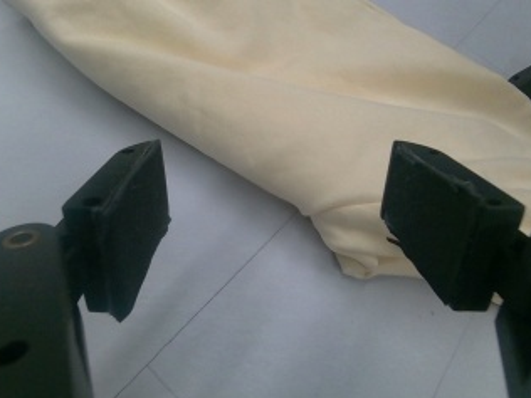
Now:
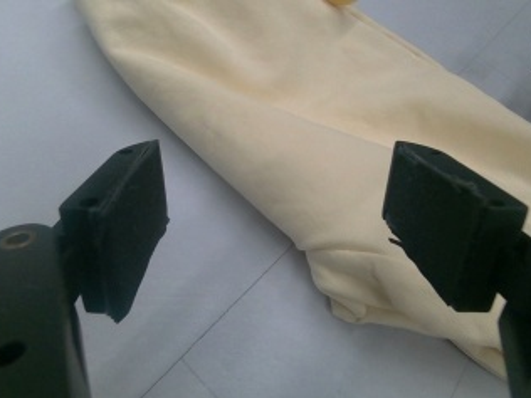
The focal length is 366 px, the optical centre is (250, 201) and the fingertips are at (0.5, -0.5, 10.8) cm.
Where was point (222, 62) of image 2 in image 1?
[186, 37]
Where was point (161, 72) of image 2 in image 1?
[127, 55]
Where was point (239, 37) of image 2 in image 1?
[196, 9]
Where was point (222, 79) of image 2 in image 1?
[191, 55]
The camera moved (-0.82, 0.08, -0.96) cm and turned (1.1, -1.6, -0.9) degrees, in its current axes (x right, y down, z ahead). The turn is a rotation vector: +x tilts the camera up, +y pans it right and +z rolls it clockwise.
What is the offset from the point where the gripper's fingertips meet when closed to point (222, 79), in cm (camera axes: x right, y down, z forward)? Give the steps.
Match in image 1: (191, 55)
Lens distortion: small
With the camera's turn undone = (191, 55) rotated by (-1.1, 1.6, 0.9) degrees = (204, 63)
Parallax in x = 204 − 222 = -18 px
Pixels from centre = 204 − 250 = -46 px
Depth = (focal length × move right − pixels from centre × move ahead) ÷ parallax = (366 × (-0.82) − (-46) × (-0.96)) ÷ (-18) = (-300.12 − 44.16) ÷ (-18) = -344.28 ÷ (-18) = 19.1 cm
Right of the camera = (x − centre x) × depth ÷ focal length = (222 − 250) × 19.1 ÷ 366 = -1.5 cm
Down from the camera = (y − centre y) × depth ÷ focal length = (79 − 201) × 19.1 ÷ 366 = -6.4 cm
From the fingertips = (right, down, depth) − fingertips = (-1.5, -6.4, 19.1) − (0.5, -0.5, 10.8) = (-2.0, -5.9, 8.3) cm
Between the fingers? no
